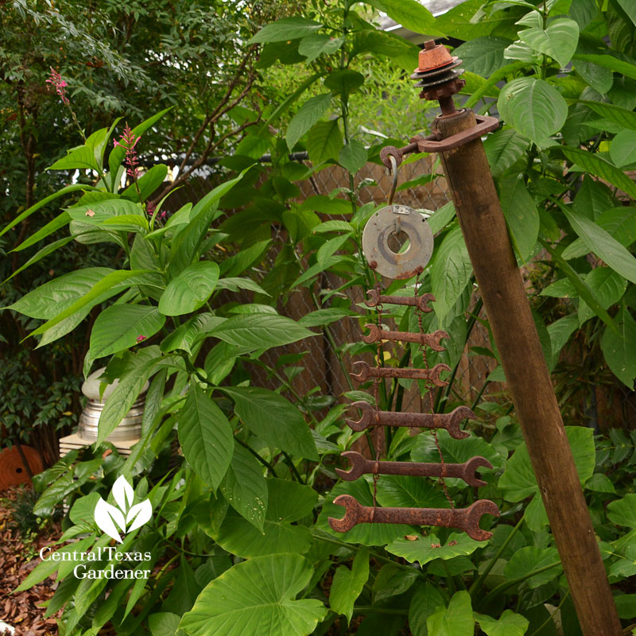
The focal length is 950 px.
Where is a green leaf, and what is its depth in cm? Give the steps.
Location: (95, 293)
Edge pixels: (31, 335), (149, 269)
Apparent span = sqrt((149 - 31)^2 + (335 - 269)^2) = 135 px
True span ≈ 21.3 cm
Distance from the camera = focal length * true span / apparent span = 950 * 21.3 / 135 = 149.9 cm
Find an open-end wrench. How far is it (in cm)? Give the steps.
Location: (416, 517)
Edge pixels: (331, 517), (498, 515)
Apparent span = sqrt((498 - 331)^2 + (517 - 515)^2) = 167 px
True span ≈ 24.6 cm
Distance from the camera = focal length * true span / apparent span = 950 * 24.6 / 167 = 139.9 cm
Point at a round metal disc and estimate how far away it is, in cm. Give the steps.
Location: (382, 246)
Edge pixels: (389, 205), (405, 277)
Apparent span = sqrt((405 - 389)^2 + (277 - 205)^2) = 74 px
True span ≈ 10.5 cm
Distance from the camera = focal length * true span / apparent span = 950 * 10.5 / 74 = 134.8 cm
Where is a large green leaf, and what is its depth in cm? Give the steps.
Location: (205, 436)
Edge pixels: (192, 382), (215, 489)
Apparent span = sqrt((215 - 192)^2 + (489 - 382)^2) = 109 px
True span ≈ 18.3 cm
Distance from the camera = focal length * true span / apparent span = 950 * 18.3 / 109 = 159.5 cm
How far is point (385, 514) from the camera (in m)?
1.414
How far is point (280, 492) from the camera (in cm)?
182.6
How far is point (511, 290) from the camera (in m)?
1.424
